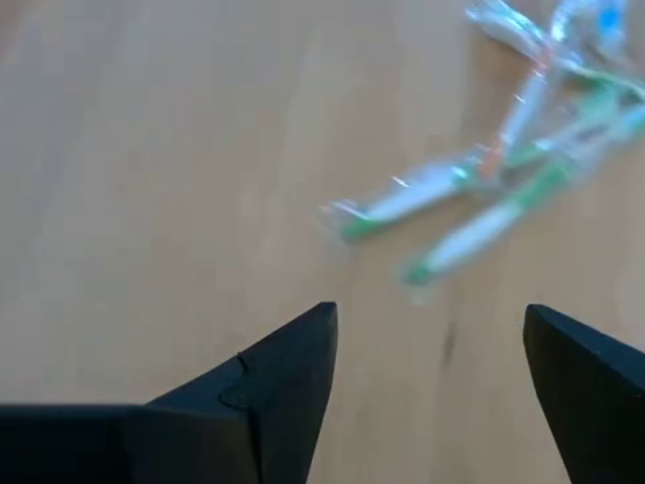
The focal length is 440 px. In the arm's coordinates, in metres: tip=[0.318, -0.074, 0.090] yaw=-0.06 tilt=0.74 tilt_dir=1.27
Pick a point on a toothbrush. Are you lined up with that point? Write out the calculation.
Toothbrush: at (575, 163)
Going straight down, the gripper lands at: (369, 362)
Offset right in the picture: about 0.116 m
Offset up in the picture: about 0.112 m
Picture right, in the arm's axes = (cos(yaw), sin(yaw)) = (cos(-0.06), sin(-0.06)) = (0.998, -0.060)
Picture up, in the arm's axes = (-sin(yaw), cos(yaw)) = (0.060, 0.998)
Move = offset right * picture right + offset up * picture up = 0.116 * (0.998, -0.060) + 0.112 * (0.060, 0.998) = (0.122, 0.105) m
Goal = tip + move = (0.318, -0.074) + (0.122, 0.105) = (0.440, 0.031) m
Length of the move = sqrt(0.122^2 + 0.105^2) = 0.161 m
Lined up (within 0.02 m)? 0.161 >= 0.02, so no
